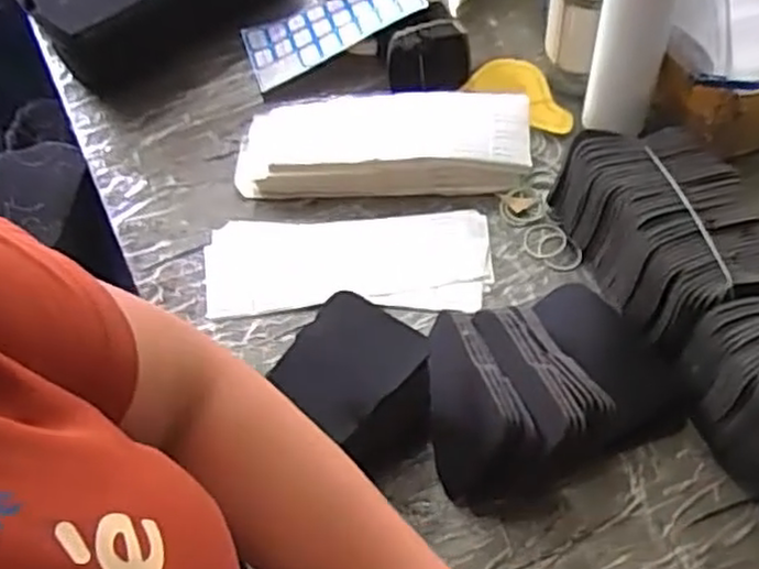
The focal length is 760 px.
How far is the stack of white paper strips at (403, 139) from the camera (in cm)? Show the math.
Edge pixels: (239, 151), (531, 145)
Physical size ≈ 29.6 cm
Size in pixels = √((531 − 239)² + (151 − 145)²) = 292 px
Depth = focal length × physical size / size in pixels = 760 × 29.6 / 292 = 77.0 cm
